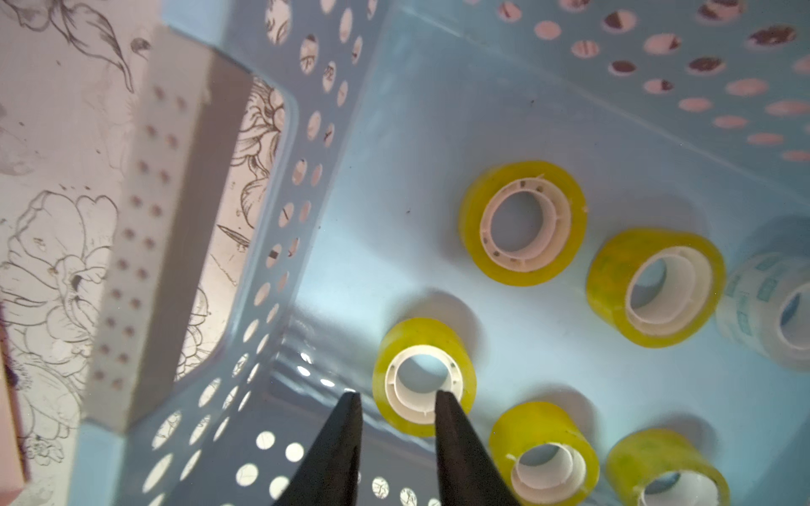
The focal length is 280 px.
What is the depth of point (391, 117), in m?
0.127
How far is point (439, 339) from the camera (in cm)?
13.3
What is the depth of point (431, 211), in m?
0.135
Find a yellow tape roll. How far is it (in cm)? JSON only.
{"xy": [530, 266], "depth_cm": 12.3}
